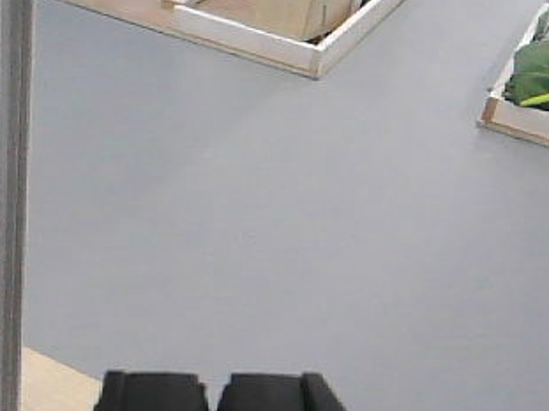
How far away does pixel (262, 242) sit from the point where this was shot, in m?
1.943
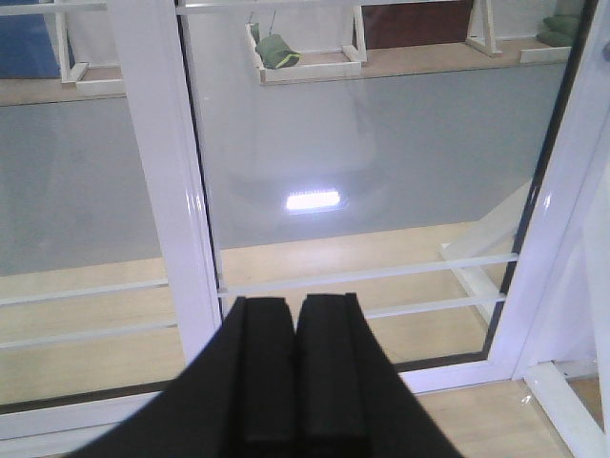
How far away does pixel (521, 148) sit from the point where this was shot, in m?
0.787
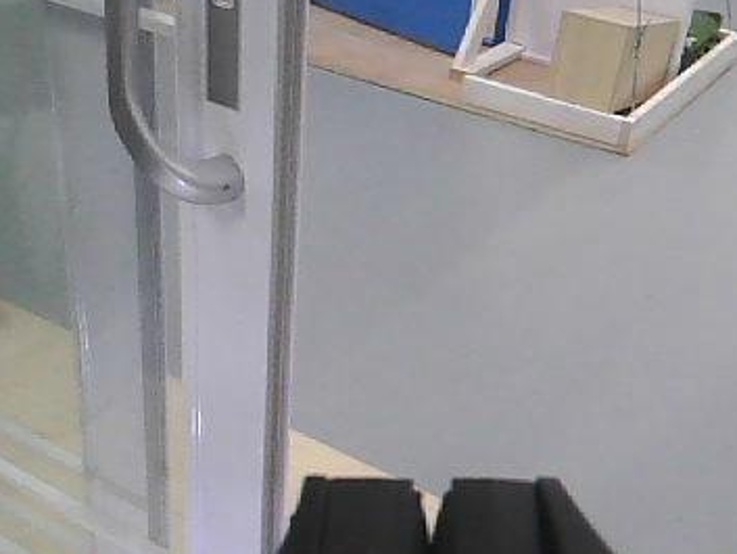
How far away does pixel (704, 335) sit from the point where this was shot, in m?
2.031
